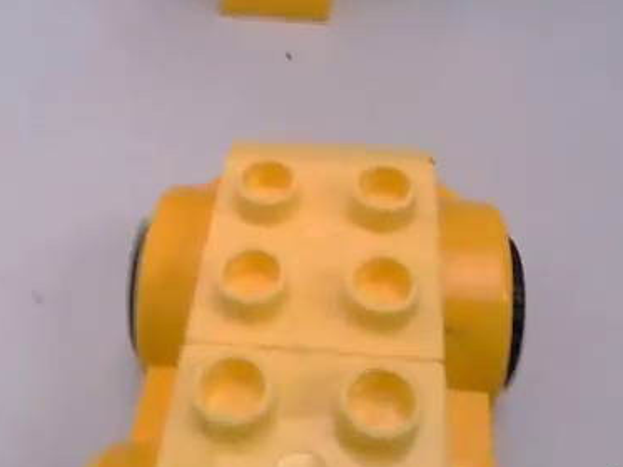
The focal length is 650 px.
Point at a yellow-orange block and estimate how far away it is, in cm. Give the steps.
Location: (319, 256)
Edge pixels: (207, 239), (438, 257)
Size in pixels = √((438 − 207)² + (257 − 239)²) = 232 px
True size ≈ 3.2 cm
Depth = focal length × true size / size in pixels = 650 × 3.2 / 232 = 9.0 cm
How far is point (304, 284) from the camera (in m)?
0.086
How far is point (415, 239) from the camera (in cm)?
9.0
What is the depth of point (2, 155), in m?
0.161
